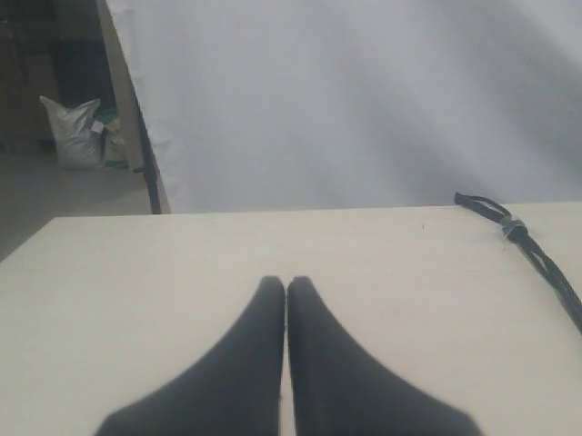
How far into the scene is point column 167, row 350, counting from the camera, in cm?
42.6cm.
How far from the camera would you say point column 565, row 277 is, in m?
0.516m.
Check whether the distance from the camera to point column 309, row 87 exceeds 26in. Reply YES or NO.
YES.
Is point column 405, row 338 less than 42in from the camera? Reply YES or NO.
YES.
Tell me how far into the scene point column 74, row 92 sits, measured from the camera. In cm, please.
295.7cm.
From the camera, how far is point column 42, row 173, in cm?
289.8cm.
